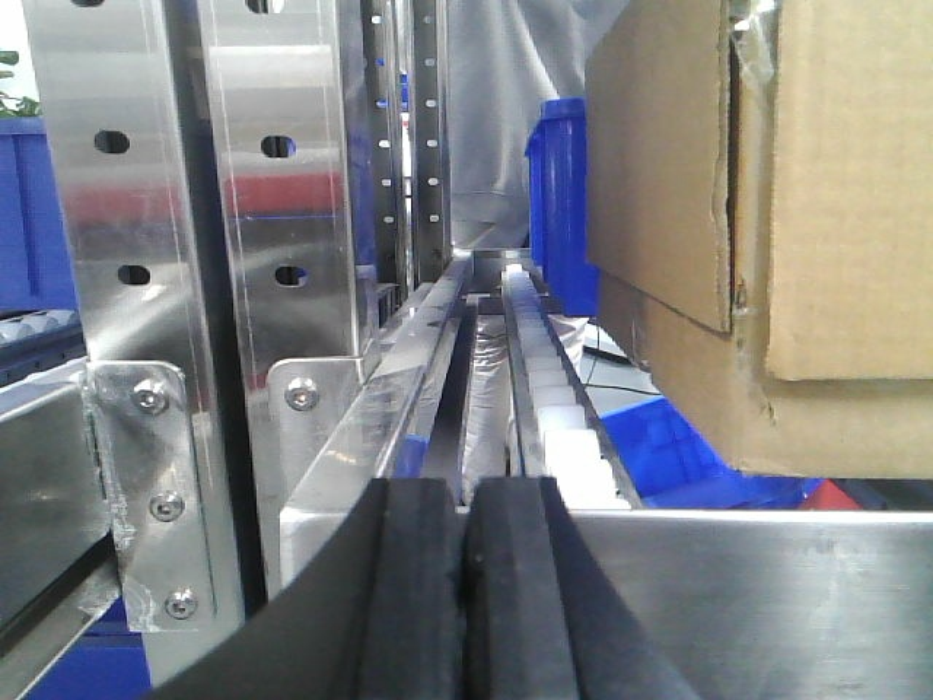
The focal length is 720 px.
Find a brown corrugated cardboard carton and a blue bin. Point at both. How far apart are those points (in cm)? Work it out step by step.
Brown corrugated cardboard carton: pixel (763, 171), depth ≈ 23.0 cm
Blue bin: pixel (556, 152), depth ≈ 61.2 cm
Difference in the image plane ≈ 9.5 cm
Depth difference = 61.2 − 23.0 = 38.2 cm
Distance = √(difference in the image plane² + depth difference²) = √(9.5² + 38.2²) = 39.4 cm
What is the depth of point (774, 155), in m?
0.226
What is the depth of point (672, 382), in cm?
32.2
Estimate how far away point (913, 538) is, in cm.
17.6
